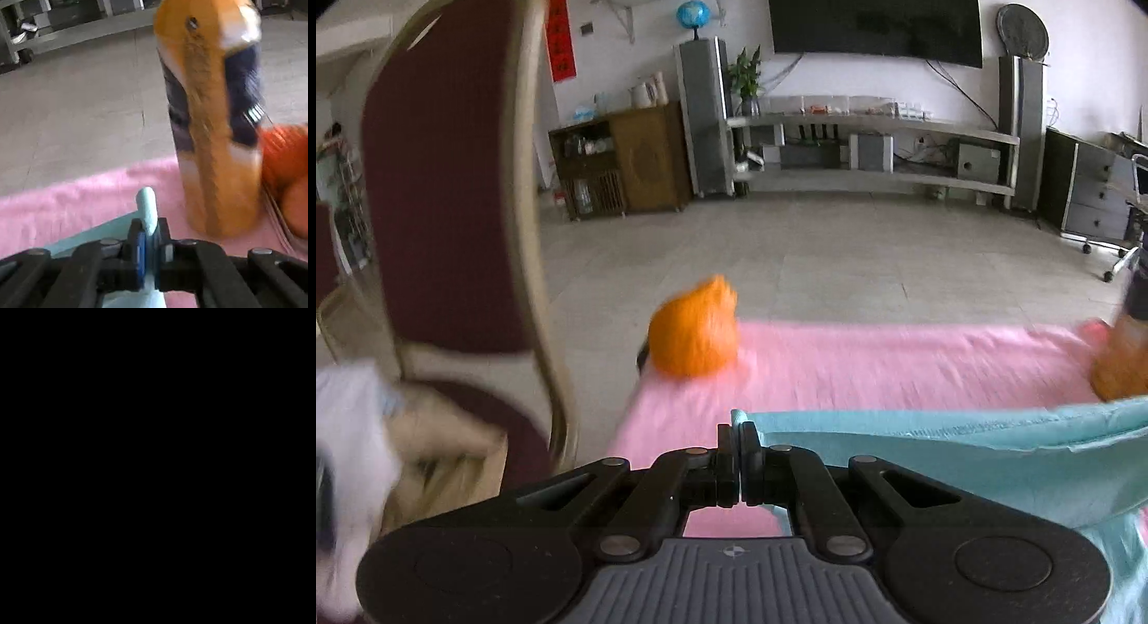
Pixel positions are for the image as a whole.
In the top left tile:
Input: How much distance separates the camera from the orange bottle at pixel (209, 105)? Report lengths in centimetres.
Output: roughly 24.5 centimetres
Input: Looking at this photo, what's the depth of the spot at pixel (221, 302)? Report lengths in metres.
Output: roughly 0.063 metres
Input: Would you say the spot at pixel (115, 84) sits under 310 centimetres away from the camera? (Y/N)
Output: Y
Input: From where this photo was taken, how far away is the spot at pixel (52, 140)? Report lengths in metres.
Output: roughly 1.270 metres
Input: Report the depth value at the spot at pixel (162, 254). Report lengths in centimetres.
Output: roughly 10.1 centimetres
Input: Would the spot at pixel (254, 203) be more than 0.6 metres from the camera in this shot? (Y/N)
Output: N
